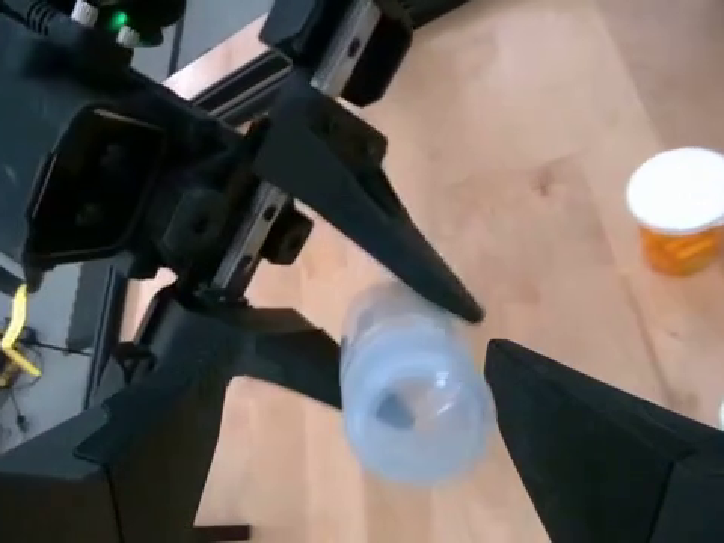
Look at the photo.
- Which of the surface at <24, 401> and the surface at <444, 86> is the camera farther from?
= surface at <24, 401>
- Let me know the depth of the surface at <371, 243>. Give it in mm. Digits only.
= 140
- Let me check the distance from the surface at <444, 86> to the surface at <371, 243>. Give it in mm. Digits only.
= 343
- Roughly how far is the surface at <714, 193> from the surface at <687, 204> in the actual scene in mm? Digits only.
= 11
